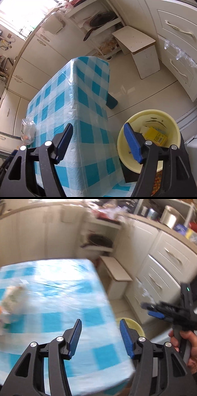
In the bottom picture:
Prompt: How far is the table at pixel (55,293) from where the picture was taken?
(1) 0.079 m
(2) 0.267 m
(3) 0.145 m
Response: (2)

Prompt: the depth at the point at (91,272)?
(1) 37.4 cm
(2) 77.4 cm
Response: (1)

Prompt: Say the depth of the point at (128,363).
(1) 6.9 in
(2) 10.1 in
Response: (1)

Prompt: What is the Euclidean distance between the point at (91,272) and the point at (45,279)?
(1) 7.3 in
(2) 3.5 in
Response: (1)

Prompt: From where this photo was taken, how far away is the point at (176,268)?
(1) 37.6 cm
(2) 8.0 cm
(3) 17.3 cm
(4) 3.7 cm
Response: (1)

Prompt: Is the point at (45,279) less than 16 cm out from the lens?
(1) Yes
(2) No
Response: (2)

